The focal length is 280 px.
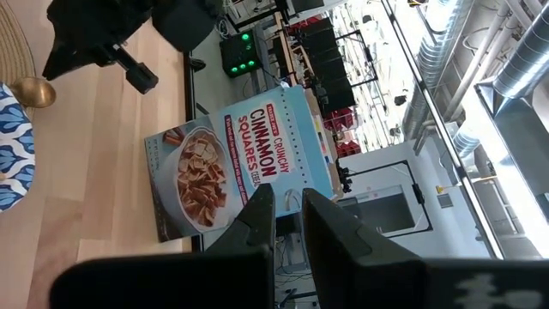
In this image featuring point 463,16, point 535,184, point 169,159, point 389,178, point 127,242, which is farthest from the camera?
point 389,178

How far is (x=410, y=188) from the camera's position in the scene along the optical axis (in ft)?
13.355

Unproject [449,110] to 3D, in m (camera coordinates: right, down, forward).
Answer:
(2.342, -0.556, 3.659)

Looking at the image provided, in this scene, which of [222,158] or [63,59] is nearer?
[63,59]

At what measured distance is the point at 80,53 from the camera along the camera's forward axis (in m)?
0.336

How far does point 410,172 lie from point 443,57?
5.342 feet

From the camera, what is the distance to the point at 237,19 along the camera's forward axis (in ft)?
14.674

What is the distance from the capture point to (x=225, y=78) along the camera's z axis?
4.013 meters

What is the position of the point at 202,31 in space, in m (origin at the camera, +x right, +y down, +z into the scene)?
(-0.081, -0.138, 0.318)

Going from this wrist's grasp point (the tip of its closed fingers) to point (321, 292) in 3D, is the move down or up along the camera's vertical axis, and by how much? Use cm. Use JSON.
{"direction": "down", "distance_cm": 2.0}

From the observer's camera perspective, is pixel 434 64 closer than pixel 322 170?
No

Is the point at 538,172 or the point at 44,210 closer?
the point at 44,210

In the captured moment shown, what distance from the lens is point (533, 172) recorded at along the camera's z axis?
7.385ft

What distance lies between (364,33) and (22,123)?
16.375 ft

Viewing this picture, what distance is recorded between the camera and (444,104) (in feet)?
12.287

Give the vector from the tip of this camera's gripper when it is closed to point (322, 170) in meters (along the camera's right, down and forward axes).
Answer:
(0.064, 0.008, 0.314)

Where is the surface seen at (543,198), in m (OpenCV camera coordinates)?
(2.191, 0.374, 2.241)

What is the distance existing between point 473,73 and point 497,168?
1.212 m

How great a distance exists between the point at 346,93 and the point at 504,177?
198.6 centimetres

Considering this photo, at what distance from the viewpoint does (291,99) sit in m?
0.451

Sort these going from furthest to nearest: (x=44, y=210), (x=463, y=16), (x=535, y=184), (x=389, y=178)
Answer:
(x=389, y=178)
(x=463, y=16)
(x=535, y=184)
(x=44, y=210)

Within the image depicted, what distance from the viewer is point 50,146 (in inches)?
13.93

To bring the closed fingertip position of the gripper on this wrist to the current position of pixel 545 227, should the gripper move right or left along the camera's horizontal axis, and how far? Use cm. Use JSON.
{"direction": "right", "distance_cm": 219.3}

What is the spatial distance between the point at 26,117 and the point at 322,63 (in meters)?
3.883

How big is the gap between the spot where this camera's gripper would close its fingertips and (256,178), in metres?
0.341

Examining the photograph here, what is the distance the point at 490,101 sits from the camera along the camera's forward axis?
249.5 cm

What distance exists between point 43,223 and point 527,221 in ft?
10.741
